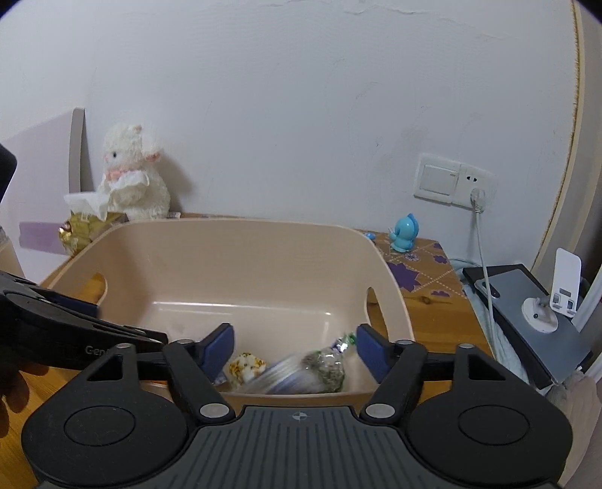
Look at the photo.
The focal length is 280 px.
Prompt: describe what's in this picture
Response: A black two-finger gripper with dark blue pads reaches toward a beige plastic basket holding a few wrapped items on a wooden table, with a white plush toy, a small blue figurine and a white wall socket behind it.

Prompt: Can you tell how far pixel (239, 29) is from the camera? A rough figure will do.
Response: roughly 374 millimeters

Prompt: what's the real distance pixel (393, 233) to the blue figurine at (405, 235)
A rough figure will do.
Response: roughly 28 millimeters

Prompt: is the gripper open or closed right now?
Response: The gripper is open, with a wide gap between its two fingers.

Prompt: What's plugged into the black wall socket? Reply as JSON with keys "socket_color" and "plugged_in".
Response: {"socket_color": "white, not black", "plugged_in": "a white plug with a cable"}

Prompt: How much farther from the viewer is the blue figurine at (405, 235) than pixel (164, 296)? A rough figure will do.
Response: roughly 141 millimeters

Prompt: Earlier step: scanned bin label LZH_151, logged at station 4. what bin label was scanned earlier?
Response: LZH_151

